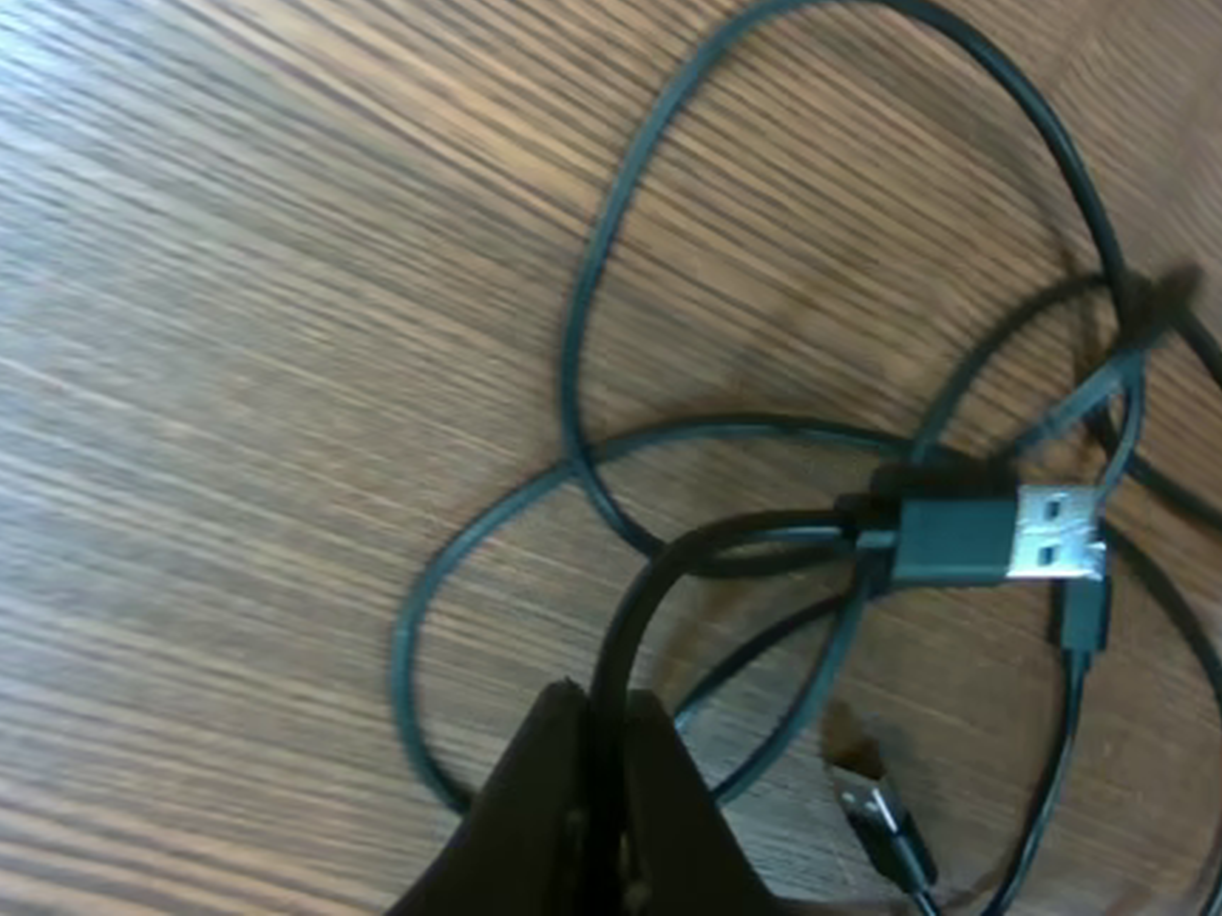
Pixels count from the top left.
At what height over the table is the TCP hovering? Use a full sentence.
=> The fingertips are 2.7 inches off the table.
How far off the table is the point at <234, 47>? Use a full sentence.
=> The point at <234, 47> is 0.0 inches above the table.
